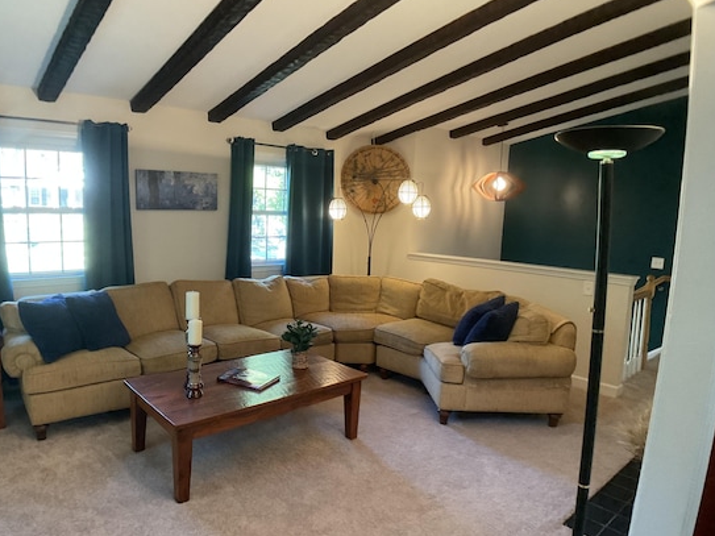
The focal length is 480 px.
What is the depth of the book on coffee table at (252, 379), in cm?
293.8
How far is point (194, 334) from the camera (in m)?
2.549
